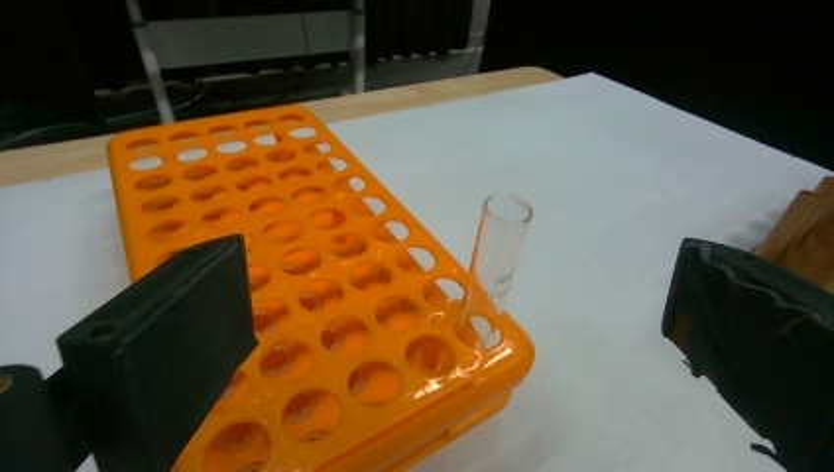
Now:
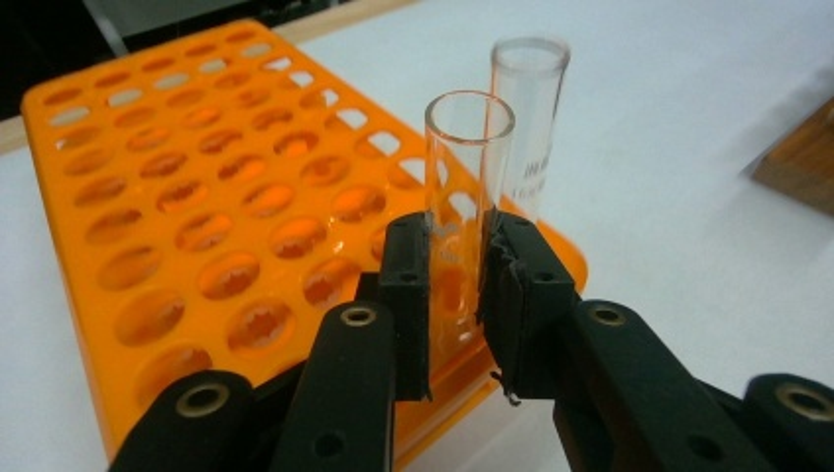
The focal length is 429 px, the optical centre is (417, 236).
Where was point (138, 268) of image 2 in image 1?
hidden
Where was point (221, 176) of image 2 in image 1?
[265, 233]
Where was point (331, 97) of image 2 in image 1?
[359, 184]
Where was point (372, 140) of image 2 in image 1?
[388, 226]
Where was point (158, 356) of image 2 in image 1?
hidden
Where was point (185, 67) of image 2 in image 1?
[244, 137]
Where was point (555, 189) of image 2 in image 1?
[526, 286]
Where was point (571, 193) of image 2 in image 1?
[538, 291]
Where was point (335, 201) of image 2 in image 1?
[352, 271]
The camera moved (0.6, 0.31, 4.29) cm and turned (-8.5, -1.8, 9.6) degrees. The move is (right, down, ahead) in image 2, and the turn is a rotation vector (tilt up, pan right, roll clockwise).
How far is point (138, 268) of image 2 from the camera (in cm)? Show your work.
Match in image 1: hidden, so can't triangulate
Estimated depth ≈ 13.0 cm
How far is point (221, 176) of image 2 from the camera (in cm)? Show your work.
Match in image 1: (265, 233)
Lens distortion: small
Corrected for the turn = (265, 233) rotated by (8.5, 1.8, -9.6) degrees = (275, 194)
Parallax in x = 275 - 221 = 54 px
Pixels from centre = 275 - 417 = -142 px
Depth = (focal length * move right - pixels from centre * move ahead) / parallax = (429 * 0.6 - (-142) * 4.29) / 54 = (257.4 - (-609.18)) / 54 = 866.58 / 54 = 16.0 cm
